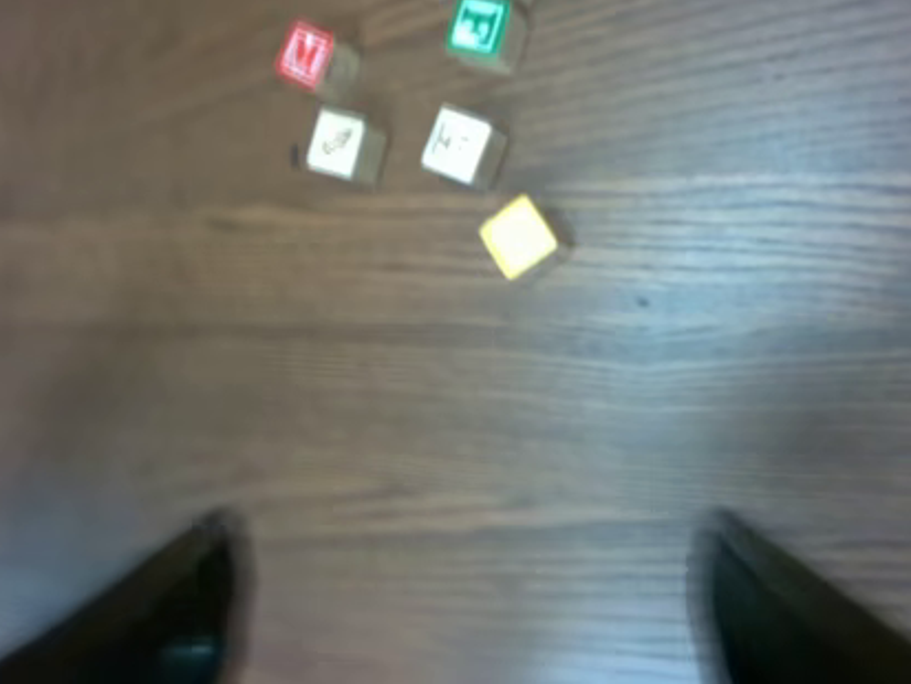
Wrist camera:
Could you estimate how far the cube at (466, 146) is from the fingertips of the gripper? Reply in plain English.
Straight-line range from the fingertips to the cube at (466, 146): 28.2 cm.
